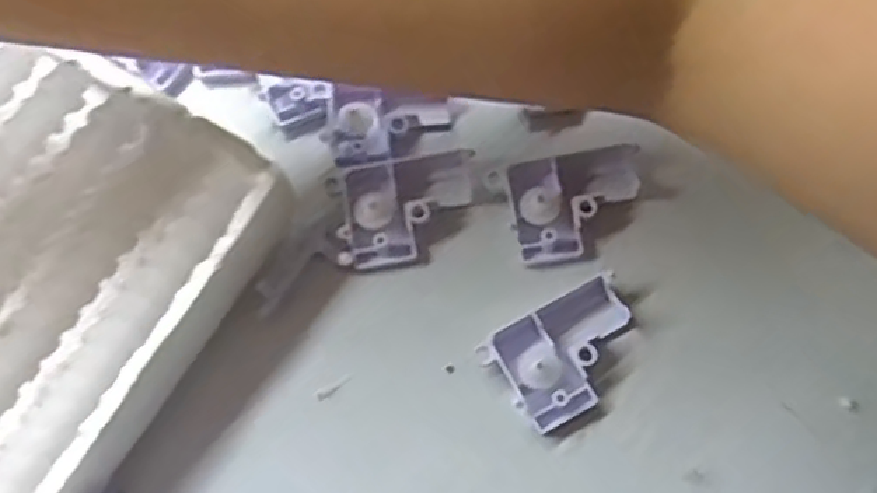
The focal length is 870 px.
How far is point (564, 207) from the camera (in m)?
0.294
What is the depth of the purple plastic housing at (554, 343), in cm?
28.3
